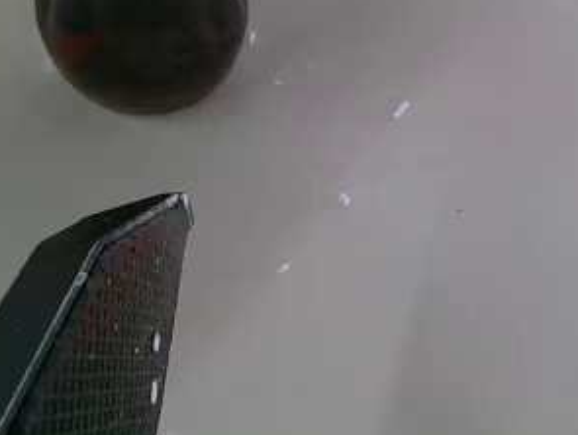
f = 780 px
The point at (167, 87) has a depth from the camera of 21 centimeters.
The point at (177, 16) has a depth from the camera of 19 centimeters.
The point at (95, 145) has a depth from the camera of 21 centimeters.
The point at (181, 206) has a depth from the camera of 10 centimeters.
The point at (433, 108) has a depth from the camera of 23 centimeters.
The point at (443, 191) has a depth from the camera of 22 centimeters.
